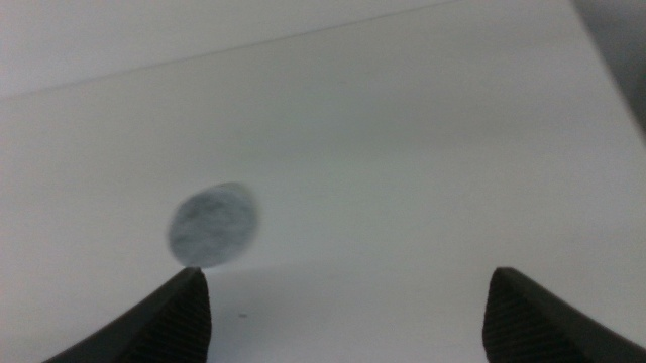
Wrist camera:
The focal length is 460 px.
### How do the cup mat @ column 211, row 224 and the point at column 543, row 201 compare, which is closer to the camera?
Pretty sure it's the point at column 543, row 201.

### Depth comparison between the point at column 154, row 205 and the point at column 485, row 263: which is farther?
That would be the point at column 154, row 205.

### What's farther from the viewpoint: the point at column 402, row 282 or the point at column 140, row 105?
The farther one is the point at column 140, row 105.

